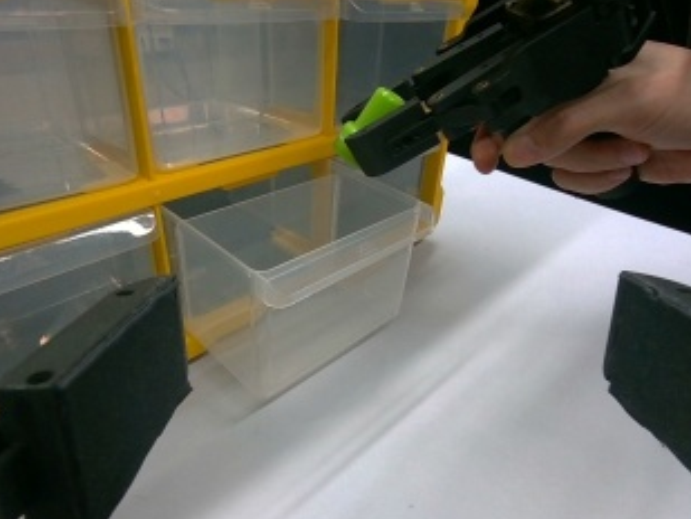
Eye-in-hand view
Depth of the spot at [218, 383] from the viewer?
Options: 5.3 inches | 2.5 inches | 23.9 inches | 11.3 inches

11.3 inches

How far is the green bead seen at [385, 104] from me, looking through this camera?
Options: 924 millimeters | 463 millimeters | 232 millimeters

232 millimeters

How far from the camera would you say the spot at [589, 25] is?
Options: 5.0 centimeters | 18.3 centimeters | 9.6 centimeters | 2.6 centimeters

18.3 centimeters

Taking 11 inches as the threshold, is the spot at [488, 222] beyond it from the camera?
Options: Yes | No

Yes

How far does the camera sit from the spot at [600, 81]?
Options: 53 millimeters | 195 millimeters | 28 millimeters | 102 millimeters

195 millimeters

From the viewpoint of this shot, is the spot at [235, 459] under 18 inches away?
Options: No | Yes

Yes

